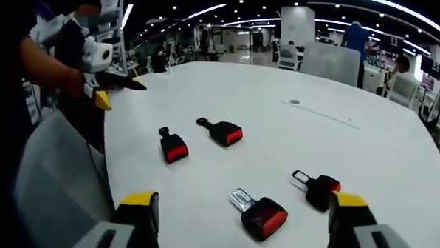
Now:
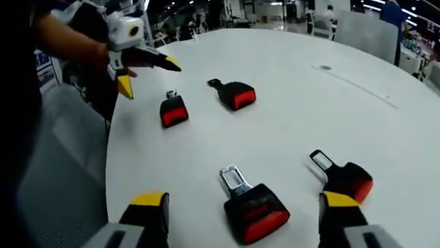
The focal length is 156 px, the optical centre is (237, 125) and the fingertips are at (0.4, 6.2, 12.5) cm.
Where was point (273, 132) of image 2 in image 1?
[261, 161]
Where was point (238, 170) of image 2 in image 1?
[244, 190]
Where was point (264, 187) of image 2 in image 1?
[267, 199]
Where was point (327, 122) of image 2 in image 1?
[300, 149]
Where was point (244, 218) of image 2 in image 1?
[260, 219]
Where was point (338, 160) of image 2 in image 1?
[313, 175]
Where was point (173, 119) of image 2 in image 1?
[176, 156]
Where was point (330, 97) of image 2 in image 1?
[300, 128]
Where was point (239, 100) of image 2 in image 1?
[230, 138]
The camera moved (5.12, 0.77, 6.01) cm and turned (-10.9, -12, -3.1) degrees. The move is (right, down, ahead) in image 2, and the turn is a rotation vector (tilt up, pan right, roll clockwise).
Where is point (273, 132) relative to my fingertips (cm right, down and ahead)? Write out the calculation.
In image 1: (261, 161)
Lens distortion: small
Corrected for the turn = (261, 161) rotated by (10.9, 12, 3.1) degrees = (294, 134)
Disparity in x = 294 - 273 = 21 px
Pixels from centre = 294 - 237 = 57 px
Depth = (focal length · move right - pixels from centre · move ahead) / disparity = (156 · 5.12 - 57 · 6.01) / 21 = (798.72 - 342.57) / 21 = 456.15 / 21 = 21.7 cm
Right of the camera = (x - centre x) · depth / focal length = (273 - 237) · 21.7 / 156 = 5.0 cm
Down from the camera = (y - centre y) · depth / focal length = (132 - 125) · 21.7 / 156 = 1.0 cm
Offset = (right, down, depth) - fingertips = (5.0, 1.0, 21.7) - (0.4, 6.2, 12.5) = (4.6, -5.2, 9.2) cm
Between the fingers? no
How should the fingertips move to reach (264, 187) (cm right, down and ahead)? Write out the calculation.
In image 1: (267, 199)
Lens distortion: small
Corrected for the turn = (267, 199) rotated by (10.9, 12, 3.1) degrees = (296, 171)
Disparity in x = 296 - 264 = 32 px
Pixels from centre = 296 - 237 = 59 px
Depth = (focal length · move right - pixels from centre · move ahead) / disparity = (156 · 5.12 - 59 · 6.01) / 32 = (798.72 - 354.59) / 32 = 444.13 / 32 = 13.9 cm
Right of the camera ≈ 2.5 cm
Down from the camera ≈ 5.9 cm
Offset = (right, down, depth) - fingertips = (2.5, 5.9, 13.9) - (0.4, 6.2, 12.5) = (2.1, -0.3, 1.4) cm
Between the fingers? maybe
